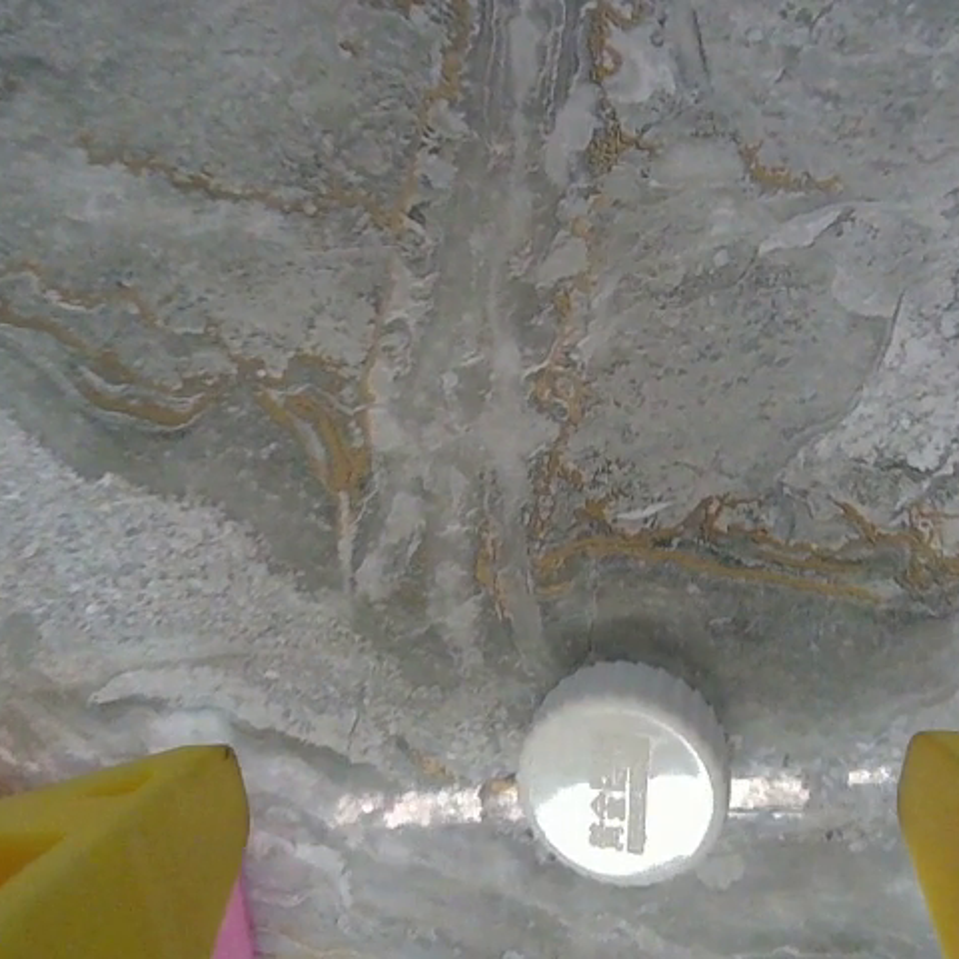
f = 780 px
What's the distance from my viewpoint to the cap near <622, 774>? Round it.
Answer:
Depth: 15 cm.
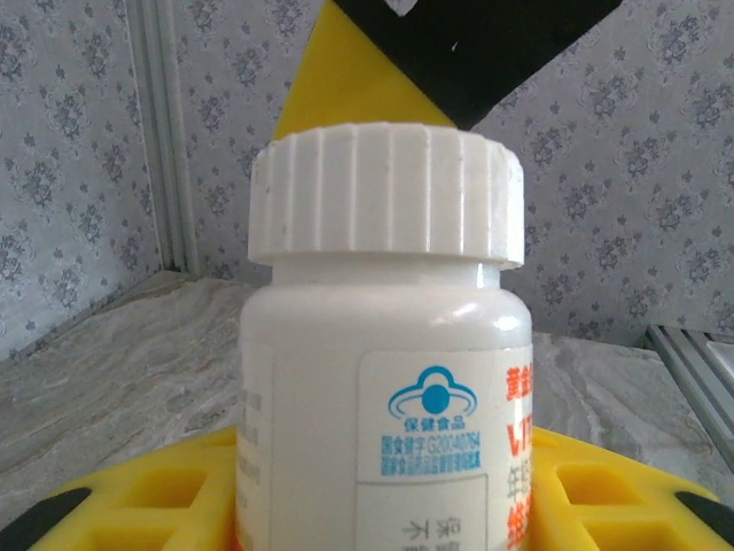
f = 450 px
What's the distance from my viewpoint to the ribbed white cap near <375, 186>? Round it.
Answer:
Depth: 5 cm.
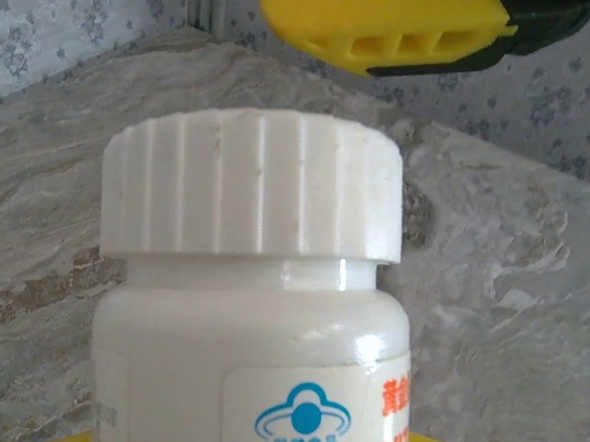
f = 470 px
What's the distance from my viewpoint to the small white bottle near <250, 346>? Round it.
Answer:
Depth: 5 cm.
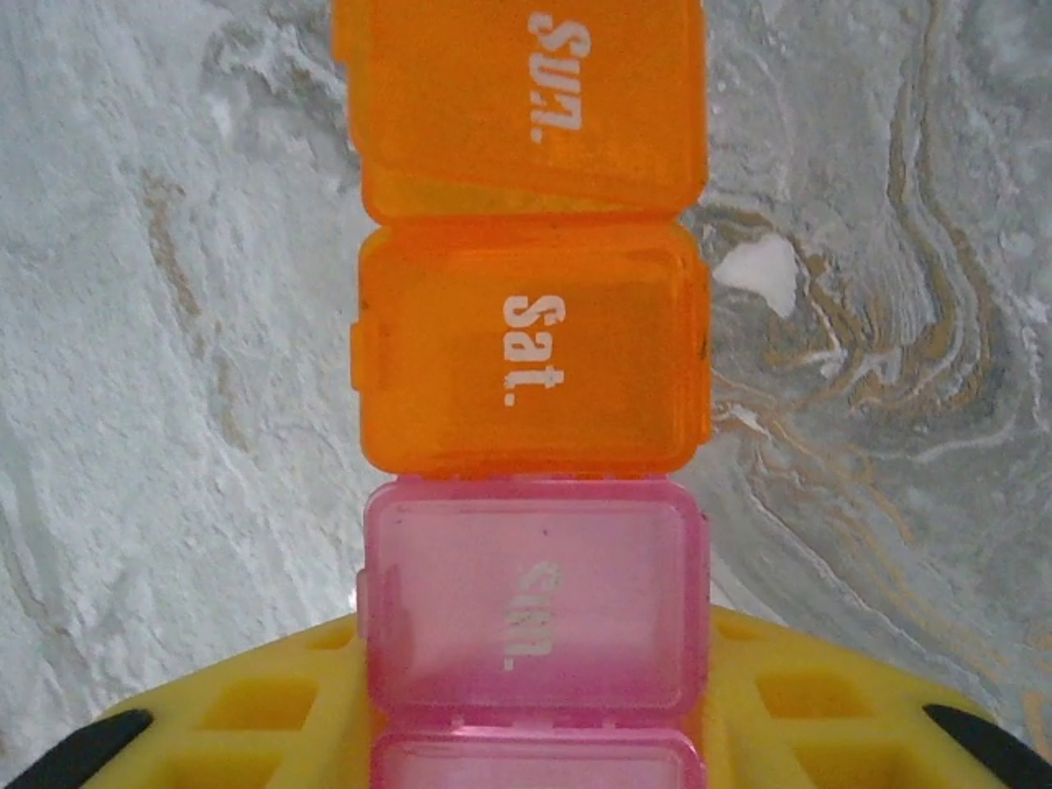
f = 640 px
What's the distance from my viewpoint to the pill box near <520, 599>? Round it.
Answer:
Depth: 7 cm.
